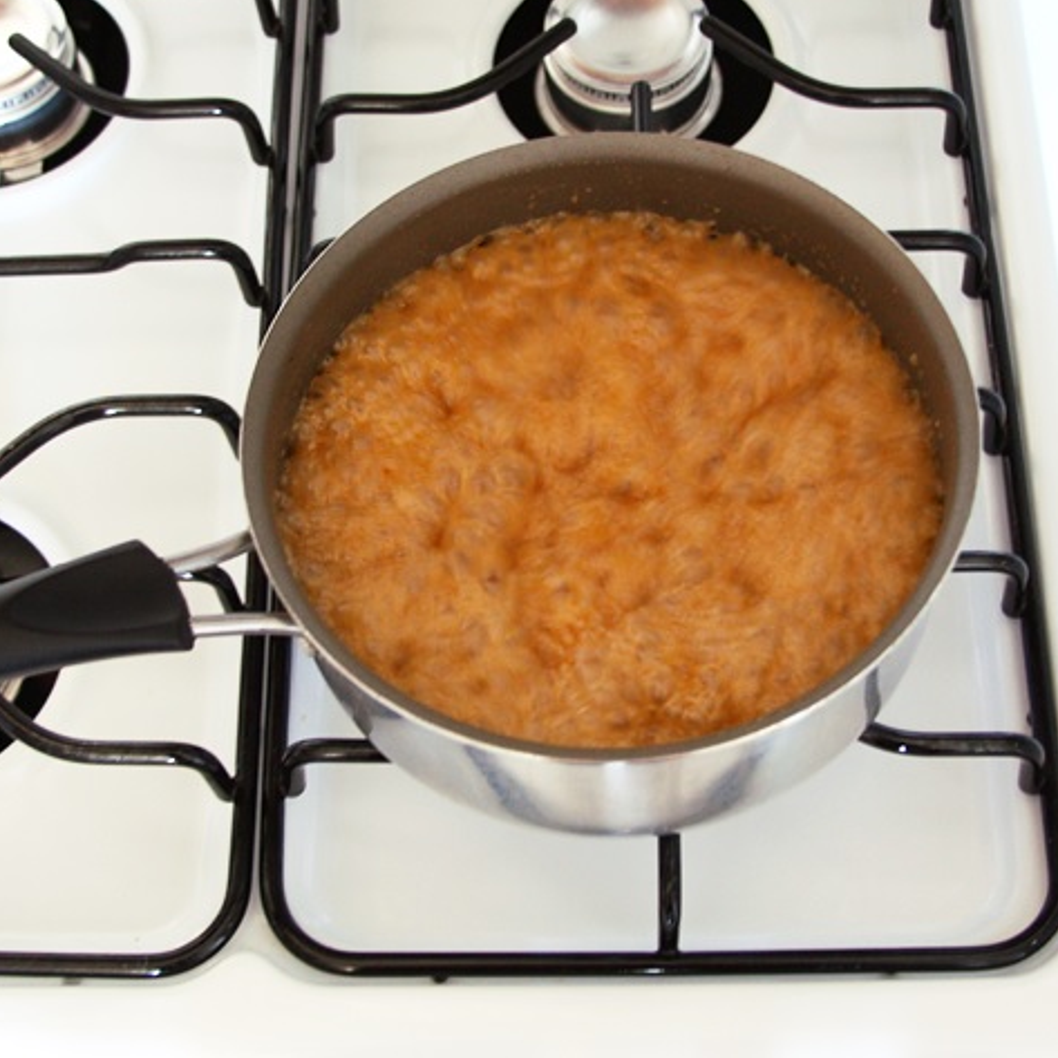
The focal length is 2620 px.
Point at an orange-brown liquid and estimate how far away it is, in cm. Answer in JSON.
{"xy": [609, 482], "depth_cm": 78.2}
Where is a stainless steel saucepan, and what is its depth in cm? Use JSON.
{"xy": [278, 385], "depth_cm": 78.2}
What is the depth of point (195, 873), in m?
0.802
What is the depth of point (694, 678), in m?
0.747
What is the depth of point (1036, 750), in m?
0.775
